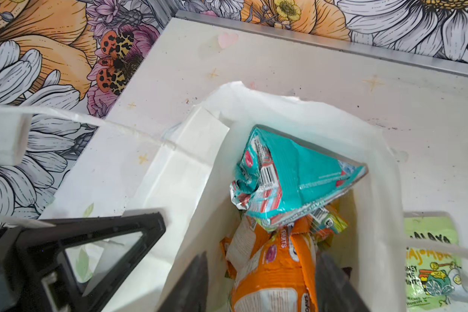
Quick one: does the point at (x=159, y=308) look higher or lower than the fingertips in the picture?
In the picture, the point at (x=159, y=308) appears lower than the fingertips.
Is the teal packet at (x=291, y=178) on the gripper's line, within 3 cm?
no
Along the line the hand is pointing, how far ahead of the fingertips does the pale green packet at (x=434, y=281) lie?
Only counting the approach direction, the pale green packet at (x=434, y=281) is forward of the fingertip plane by 5.1 in.
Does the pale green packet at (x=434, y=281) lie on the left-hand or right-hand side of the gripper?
Aligning the TCP with the pale green packet at (x=434, y=281) requires a shift to the right.
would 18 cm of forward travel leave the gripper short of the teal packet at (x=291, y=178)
no
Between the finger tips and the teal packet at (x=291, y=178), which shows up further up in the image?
In the image, the teal packet at (x=291, y=178) appears further up.
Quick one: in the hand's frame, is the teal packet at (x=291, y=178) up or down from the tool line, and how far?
The gripper's vertical error to the teal packet at (x=291, y=178), expressed in its own frame, is 1.6 in down.
